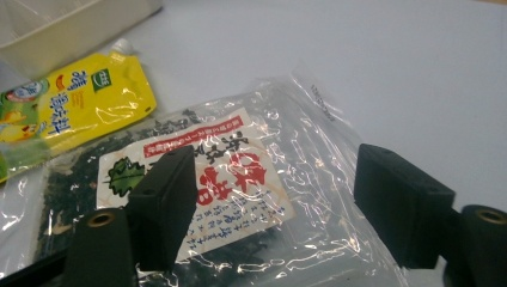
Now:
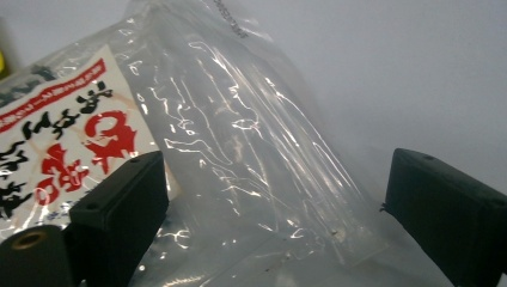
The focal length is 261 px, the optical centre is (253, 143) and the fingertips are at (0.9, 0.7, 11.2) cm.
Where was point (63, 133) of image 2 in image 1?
[214, 160]
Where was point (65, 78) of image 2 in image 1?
[211, 123]
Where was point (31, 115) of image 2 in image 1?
[189, 144]
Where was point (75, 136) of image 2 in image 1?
[224, 165]
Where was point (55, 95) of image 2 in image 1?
[206, 133]
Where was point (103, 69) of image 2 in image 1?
[240, 123]
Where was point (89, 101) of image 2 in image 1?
[231, 142]
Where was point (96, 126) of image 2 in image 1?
[238, 160]
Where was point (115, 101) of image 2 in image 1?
[251, 146]
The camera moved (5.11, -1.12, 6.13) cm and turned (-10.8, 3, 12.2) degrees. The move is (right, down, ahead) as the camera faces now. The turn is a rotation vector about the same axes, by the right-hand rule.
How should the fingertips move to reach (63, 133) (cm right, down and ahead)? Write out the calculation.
In image 1: (214, 160)
Lens distortion: small
Without the rotation = (214, 160) rotated by (10.8, -3, -12.2) degrees = (199, 120)
Parallax in x = 199 - 63 = 136 px
Pixels from centre = 199 - 253 = -54 px
Depth = (focal length · move right - pixels from centre · move ahead) / parallax = (261 · 5.11 - (-54) · 6.13) / 136 = (1333.71 - (-331.02)) / 136 = 1664.73 / 136 = 12.2 cm
Right of the camera = (x - centre x) · depth / focal length = (63 - 253) · 12.2 / 261 = -8.9 cm
Down from the camera = (y - centre y) · depth / focal length = (133 - 143) · 12.2 / 261 = -0.5 cm
Offset = (right, down, depth) - fingertips = (-8.9, -0.5, 12.2) - (0.9, 0.7, 11.2) = (-9.8, -1.2, 1.0) cm
Would closing now pinch that exact spot? no
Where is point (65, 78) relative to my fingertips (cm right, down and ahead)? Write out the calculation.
In image 1: (211, 123)
Lens distortion: small
Without the rotation = (211, 123) rotated by (10.8, -3, -12.2) degrees = (187, 83)
Parallax in x = 187 - 65 = 122 px
Pixels from centre = 187 - 253 = -66 px
Depth = (focal length · move right - pixels from centre · move ahead) / parallax = (261 · 5.11 - (-66) · 6.13) / 122 = (1333.71 - (-404.58)) / 122 = 1738.29 / 122 = 14.2 cm
Right of the camera = (x - centre x) · depth / focal length = (65 - 253) · 14.2 / 261 = -10.2 cm
Down from the camera = (y - centre y) · depth / focal length = (78 - 143) · 14.2 / 261 = -3.5 cm
Offset = (right, down, depth) - fingertips = (-10.2, -3.5, 14.2) - (0.9, 0.7, 11.2) = (-11.1, -4.2, 3.0) cm
Would closing now pinch that exact spot? no
